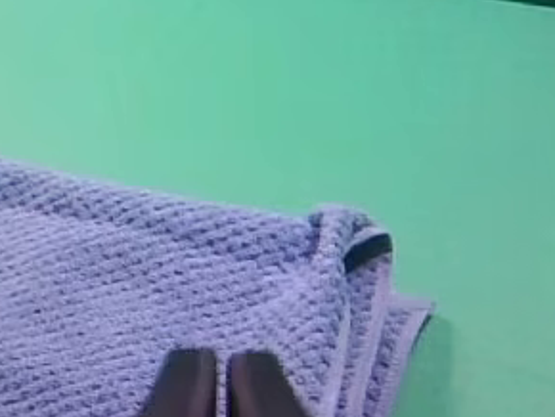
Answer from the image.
farther target (the surface at <330, 324>, the surface at <213, 23>): surface at <213, 23>
true distance the surface at <330, 324> to the surface at <77, 2> (m): 0.428
lens-to-surface at <77, 0> distance (m): 0.859
shallower of the surface at <102, 29> and the surface at <46, 194>: surface at <46, 194>
the surface at <77, 2> camera range (m): 0.856
the surface at <102, 29>–the surface at <163, 329> distance (m): 0.351
